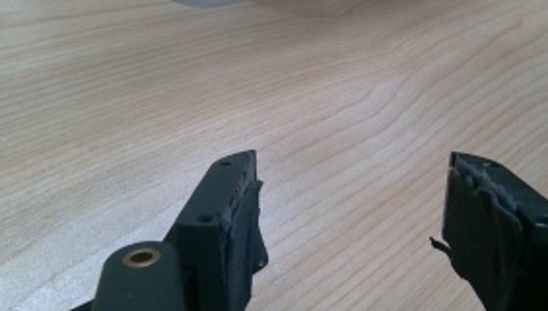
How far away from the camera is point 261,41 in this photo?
213 mm

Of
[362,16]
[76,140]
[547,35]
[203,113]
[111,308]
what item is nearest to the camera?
[111,308]

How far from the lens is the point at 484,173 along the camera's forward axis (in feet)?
0.291

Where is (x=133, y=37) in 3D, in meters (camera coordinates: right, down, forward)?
(-0.061, -0.051, 0.194)

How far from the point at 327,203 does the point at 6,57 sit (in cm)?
13.8

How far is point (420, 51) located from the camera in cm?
24.3

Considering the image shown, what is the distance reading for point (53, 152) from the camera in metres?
0.159

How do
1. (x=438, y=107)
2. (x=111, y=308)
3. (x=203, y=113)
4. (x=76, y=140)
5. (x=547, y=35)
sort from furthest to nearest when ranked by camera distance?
1. (x=547, y=35)
2. (x=438, y=107)
3. (x=203, y=113)
4. (x=76, y=140)
5. (x=111, y=308)

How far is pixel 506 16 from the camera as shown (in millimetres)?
287

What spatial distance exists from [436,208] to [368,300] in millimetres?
59

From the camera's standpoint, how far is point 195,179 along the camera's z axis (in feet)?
0.550

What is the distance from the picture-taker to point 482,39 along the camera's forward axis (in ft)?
0.873

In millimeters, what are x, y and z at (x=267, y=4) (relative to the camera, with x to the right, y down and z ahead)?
(-3, -79, 228)

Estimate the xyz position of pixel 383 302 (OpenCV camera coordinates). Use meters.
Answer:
(0.044, 0.058, 0.161)

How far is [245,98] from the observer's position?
0.635ft

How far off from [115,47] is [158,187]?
0.224 ft

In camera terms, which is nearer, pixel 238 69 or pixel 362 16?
pixel 238 69

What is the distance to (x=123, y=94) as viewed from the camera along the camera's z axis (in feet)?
0.586

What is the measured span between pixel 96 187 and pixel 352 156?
107 millimetres

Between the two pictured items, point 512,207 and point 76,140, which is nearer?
point 512,207

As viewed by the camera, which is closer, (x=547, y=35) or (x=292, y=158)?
(x=292, y=158)

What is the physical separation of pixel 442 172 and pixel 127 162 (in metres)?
0.143

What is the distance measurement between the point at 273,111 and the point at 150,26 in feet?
0.222
